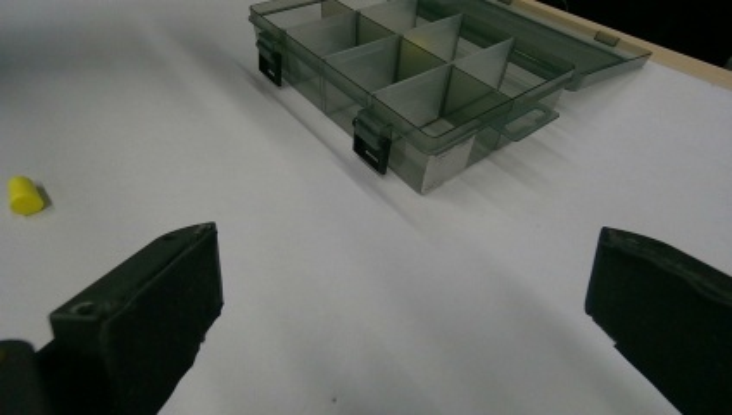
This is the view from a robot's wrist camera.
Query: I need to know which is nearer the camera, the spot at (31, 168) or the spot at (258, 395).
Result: the spot at (258, 395)
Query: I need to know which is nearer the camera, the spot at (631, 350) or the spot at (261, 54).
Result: the spot at (631, 350)
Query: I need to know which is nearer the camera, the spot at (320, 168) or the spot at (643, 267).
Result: the spot at (643, 267)
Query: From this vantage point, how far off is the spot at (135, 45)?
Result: 32.5 centimetres
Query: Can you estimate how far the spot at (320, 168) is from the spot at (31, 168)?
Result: 17.0 centimetres
